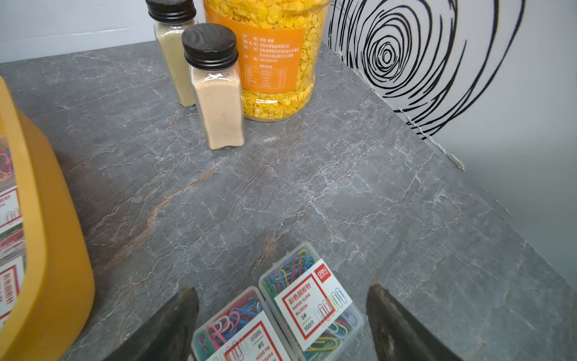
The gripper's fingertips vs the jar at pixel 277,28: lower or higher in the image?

lower

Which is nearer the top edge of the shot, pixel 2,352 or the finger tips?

the finger tips

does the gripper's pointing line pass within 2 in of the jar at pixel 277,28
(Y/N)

N

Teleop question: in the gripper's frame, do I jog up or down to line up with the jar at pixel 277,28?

up

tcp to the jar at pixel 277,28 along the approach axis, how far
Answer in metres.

approx. 0.151 m

